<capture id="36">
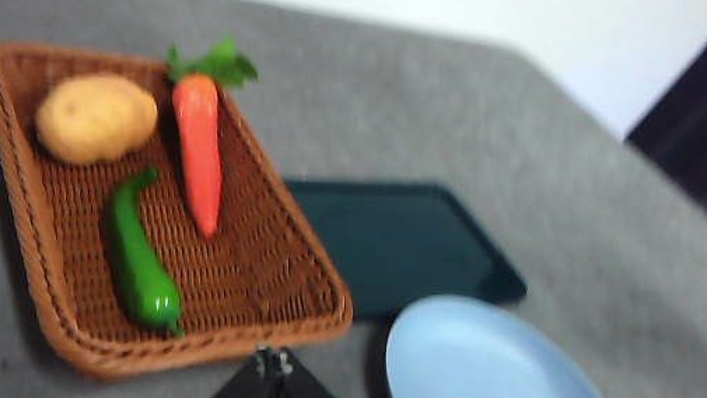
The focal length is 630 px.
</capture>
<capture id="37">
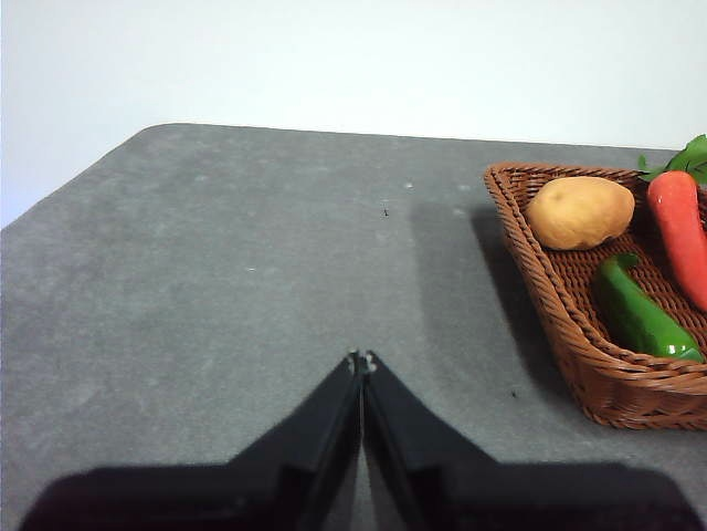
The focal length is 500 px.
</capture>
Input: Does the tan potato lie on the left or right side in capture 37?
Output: right
